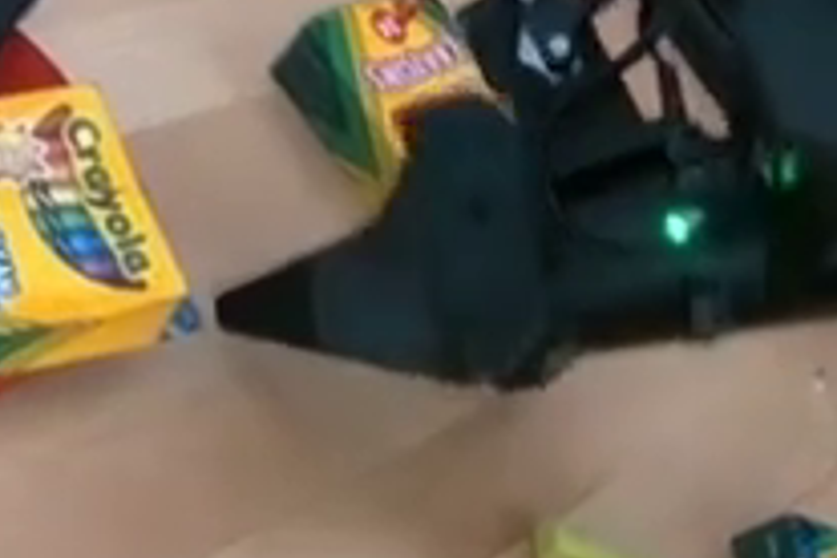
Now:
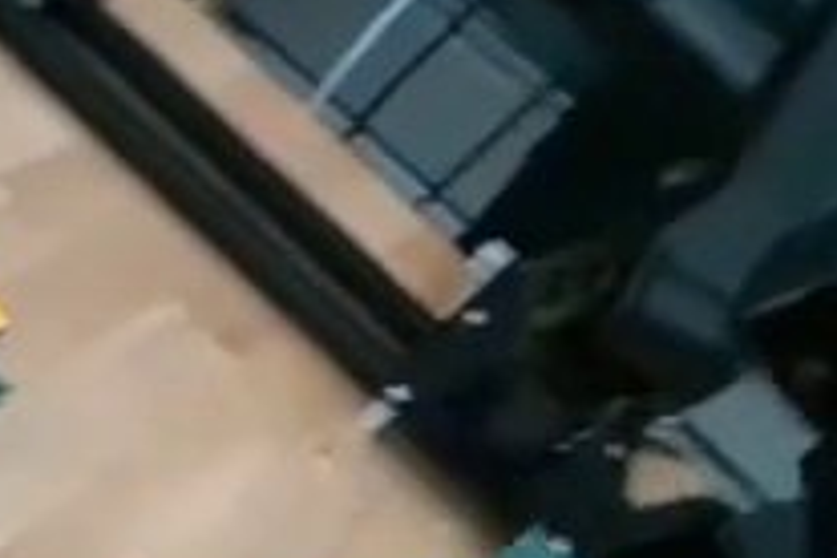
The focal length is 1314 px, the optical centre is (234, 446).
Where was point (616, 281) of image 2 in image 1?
out of view
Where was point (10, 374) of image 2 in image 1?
hidden
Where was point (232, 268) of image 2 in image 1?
hidden
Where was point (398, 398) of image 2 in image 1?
out of view
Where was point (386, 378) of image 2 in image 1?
out of view
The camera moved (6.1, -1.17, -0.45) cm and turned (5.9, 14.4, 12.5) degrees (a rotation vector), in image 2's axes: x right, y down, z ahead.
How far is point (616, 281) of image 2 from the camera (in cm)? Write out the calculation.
Match in image 1: out of view, so can't triangulate
Depth by eye ≈ 57.3 cm
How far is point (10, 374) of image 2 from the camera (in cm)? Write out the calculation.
Match in image 1: hidden, so can't triangulate
Depth by eye ≈ 54.9 cm
